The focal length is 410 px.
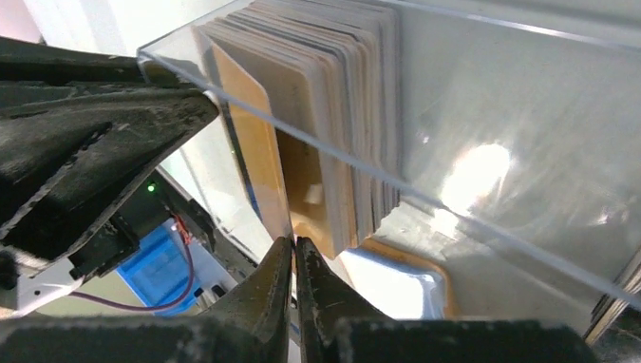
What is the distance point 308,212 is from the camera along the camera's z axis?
141 mm

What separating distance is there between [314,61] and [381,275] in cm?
14.5

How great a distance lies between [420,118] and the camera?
0.474 feet

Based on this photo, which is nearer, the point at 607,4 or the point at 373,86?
the point at 607,4

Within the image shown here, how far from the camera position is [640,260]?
0.391ft

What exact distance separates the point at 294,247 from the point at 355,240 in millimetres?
35

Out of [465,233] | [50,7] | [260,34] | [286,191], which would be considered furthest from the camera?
[50,7]

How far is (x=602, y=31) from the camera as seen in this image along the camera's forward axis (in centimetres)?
9.3

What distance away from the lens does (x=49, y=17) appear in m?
0.434

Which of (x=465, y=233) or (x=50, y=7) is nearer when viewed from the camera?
(x=465, y=233)

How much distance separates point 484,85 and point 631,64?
34 mm

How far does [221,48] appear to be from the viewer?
0.118 m

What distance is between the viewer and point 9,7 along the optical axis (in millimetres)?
527

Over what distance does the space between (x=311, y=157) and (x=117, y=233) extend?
1.406 ft

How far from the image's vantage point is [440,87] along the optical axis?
13.1 centimetres

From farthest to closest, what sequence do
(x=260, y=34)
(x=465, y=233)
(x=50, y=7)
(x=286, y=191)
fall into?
(x=50, y=7) → (x=465, y=233) → (x=286, y=191) → (x=260, y=34)

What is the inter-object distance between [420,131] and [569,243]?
0.059m

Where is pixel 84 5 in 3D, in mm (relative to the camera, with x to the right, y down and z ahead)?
(-196, -146, 328)

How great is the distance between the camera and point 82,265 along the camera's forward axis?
428mm

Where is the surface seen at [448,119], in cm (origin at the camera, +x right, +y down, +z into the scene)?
(4.1, -2.0, 13.6)

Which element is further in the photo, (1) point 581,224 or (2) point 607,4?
(1) point 581,224

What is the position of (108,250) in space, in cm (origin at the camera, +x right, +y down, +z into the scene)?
(-24.5, 8.0, 45.4)

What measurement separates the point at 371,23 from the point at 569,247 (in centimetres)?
9.4
